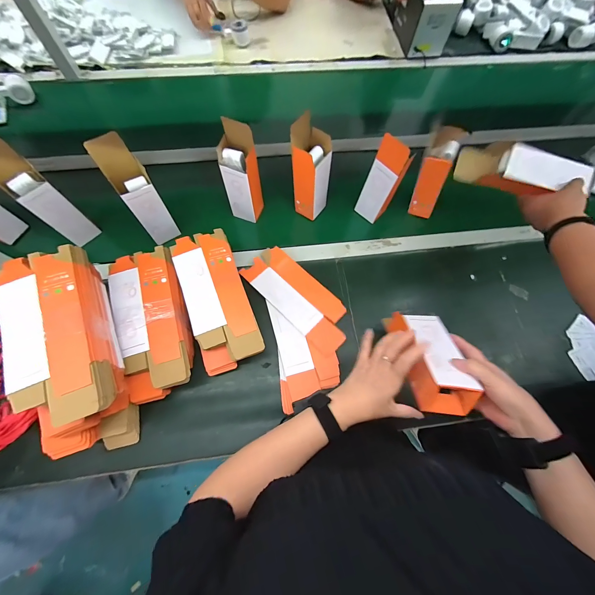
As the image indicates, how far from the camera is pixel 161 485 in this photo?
114.3 centimetres

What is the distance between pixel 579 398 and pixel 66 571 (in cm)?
168.4

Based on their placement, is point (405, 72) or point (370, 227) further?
point (405, 72)

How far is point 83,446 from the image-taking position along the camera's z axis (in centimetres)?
45.8

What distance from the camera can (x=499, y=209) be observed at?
62.1 cm

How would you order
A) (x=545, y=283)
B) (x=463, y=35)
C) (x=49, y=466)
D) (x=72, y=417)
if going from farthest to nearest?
(x=463, y=35)
(x=545, y=283)
(x=49, y=466)
(x=72, y=417)

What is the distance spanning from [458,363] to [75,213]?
2.672 feet

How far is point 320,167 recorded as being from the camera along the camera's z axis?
23.99 inches

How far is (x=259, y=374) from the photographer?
0.597 m

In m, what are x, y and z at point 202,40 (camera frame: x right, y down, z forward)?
(-0.331, -0.895, 0.968)

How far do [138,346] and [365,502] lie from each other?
0.459m

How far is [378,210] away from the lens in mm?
691

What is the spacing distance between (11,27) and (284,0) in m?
0.930

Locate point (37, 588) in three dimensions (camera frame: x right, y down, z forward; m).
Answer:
(-1.041, 1.164, 1.114)

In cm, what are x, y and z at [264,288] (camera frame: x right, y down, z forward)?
(-7.4, -2.0, 63.6)

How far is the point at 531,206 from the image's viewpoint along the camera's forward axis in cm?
56.6

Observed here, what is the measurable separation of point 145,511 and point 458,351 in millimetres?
1319

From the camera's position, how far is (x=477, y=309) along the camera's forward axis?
0.691m

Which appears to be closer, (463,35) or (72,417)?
(72,417)

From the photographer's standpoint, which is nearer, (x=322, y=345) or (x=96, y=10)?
(x=322, y=345)

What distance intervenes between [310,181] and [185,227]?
41.0 cm

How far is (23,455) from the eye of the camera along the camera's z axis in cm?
51.9

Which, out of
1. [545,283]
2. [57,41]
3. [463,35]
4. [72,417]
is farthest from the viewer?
[463,35]
